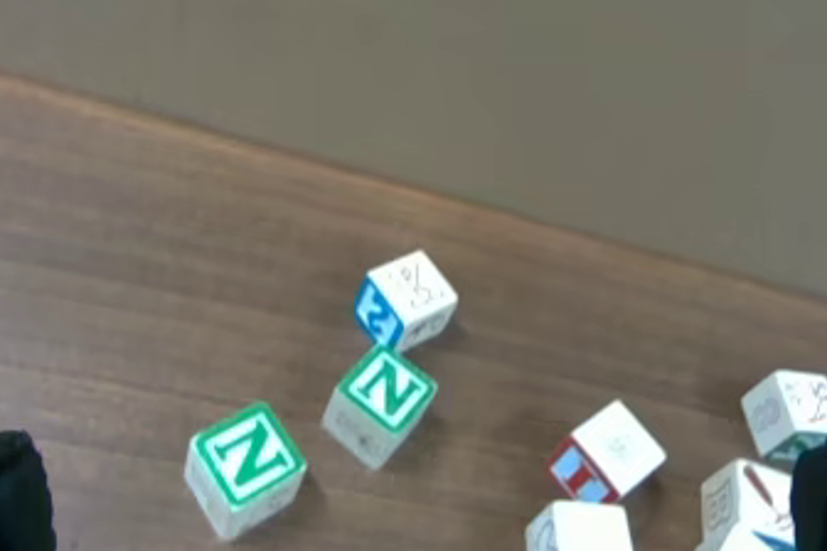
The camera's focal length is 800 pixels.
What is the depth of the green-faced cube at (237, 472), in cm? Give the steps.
Actual span ≈ 3.7 cm
Endpoints: (197, 496), (291, 442)
Span in the image = √((291 − 197)² + (496 − 442)²) = 108 px
Depth = focal length × actual span ÷ span in the image = 800 × 3.7 ÷ 108 = 27.4 cm
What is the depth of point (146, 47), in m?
0.379
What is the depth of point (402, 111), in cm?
39.4
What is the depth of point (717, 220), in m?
0.429
